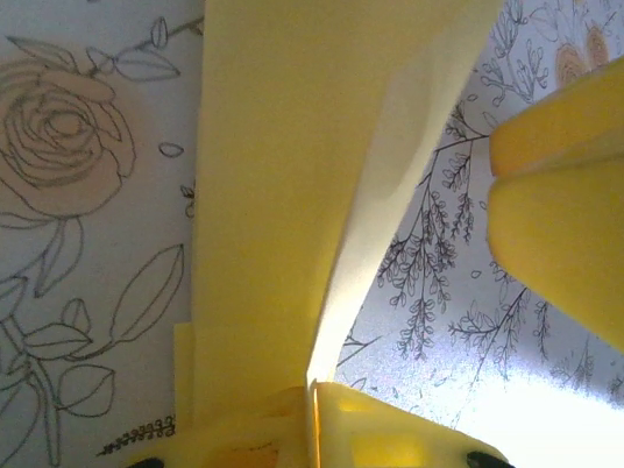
From the viewpoint of this photo, the spot at <415, 228> is 13.1 cm away.
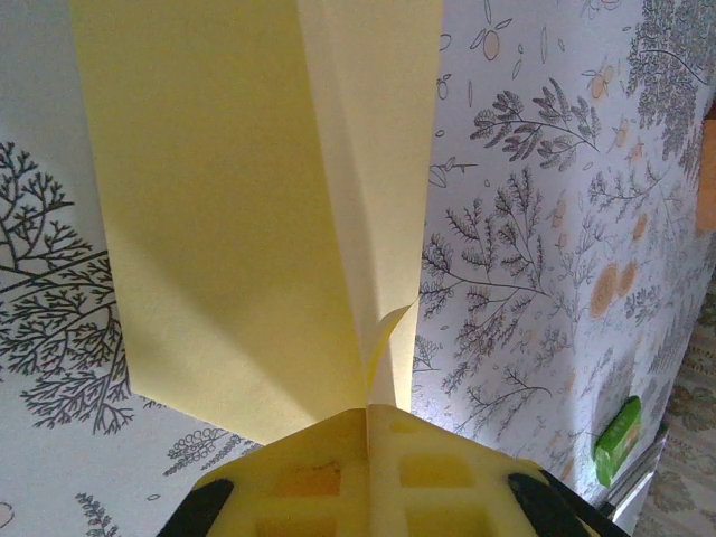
From the viewpoint of this photo, the spot at <388, 320> is 15.4 cm away.
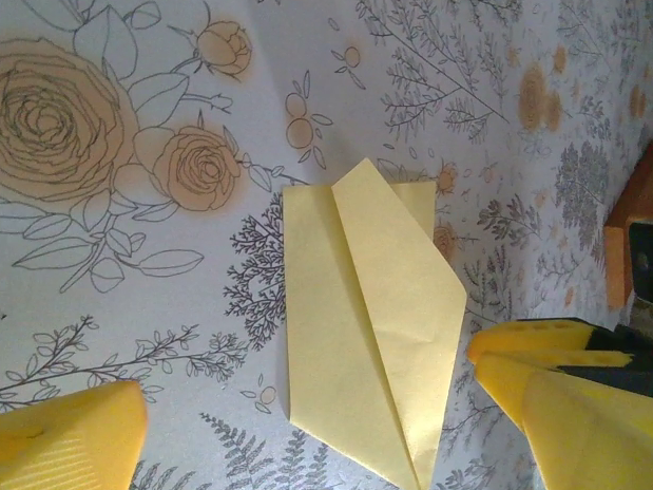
From the viewpoint of this photo, the spot at <456, 61> is 21.9 cm away.
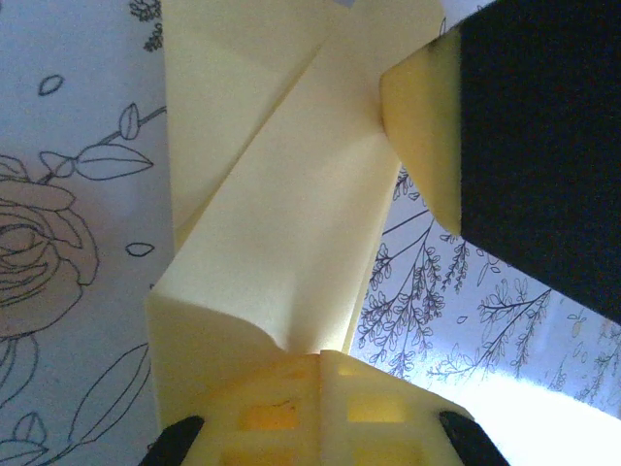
From the viewpoint of this photo, the spot at <160, 398> is 7.5 cm away.
